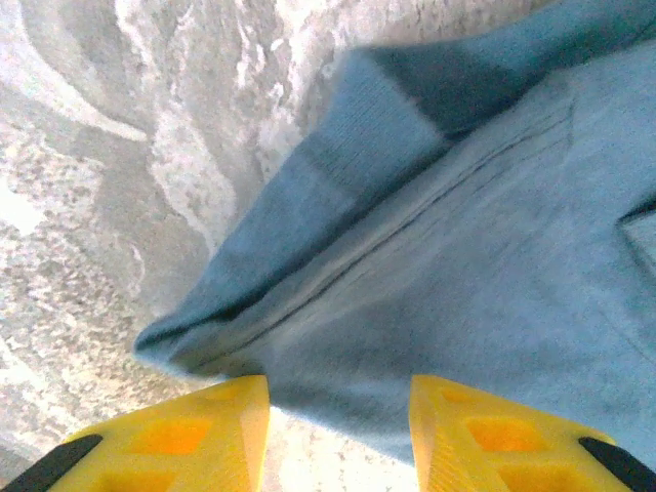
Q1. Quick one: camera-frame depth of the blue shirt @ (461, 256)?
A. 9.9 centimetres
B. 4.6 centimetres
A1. A

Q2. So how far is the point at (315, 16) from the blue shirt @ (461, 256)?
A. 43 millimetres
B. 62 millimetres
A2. B

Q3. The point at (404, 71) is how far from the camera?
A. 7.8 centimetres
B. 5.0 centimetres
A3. A

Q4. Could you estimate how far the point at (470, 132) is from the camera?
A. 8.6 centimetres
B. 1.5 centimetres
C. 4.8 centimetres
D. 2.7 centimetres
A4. A

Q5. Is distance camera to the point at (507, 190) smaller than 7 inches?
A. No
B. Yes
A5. B

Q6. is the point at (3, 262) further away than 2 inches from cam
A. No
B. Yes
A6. B

